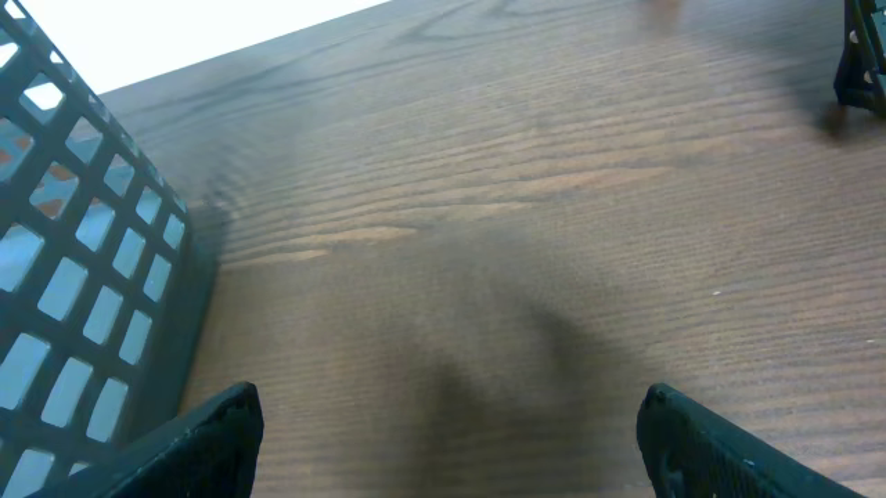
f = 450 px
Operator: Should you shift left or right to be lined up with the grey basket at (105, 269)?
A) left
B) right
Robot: A
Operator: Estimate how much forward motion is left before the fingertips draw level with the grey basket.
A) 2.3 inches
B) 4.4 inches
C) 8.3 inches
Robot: B
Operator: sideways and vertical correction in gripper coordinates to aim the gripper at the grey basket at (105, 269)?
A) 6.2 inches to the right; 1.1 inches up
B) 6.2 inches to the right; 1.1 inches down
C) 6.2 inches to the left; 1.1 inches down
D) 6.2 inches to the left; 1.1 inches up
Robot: C
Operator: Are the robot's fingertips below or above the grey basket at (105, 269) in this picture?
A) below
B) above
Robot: A
